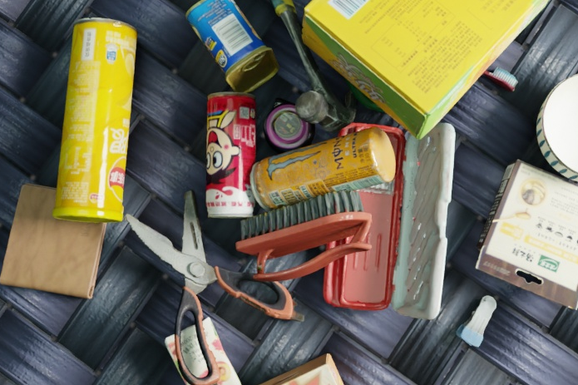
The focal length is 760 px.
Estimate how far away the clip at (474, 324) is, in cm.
82.2
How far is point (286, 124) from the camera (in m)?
0.816
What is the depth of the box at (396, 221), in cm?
80.8
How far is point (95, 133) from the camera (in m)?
0.782
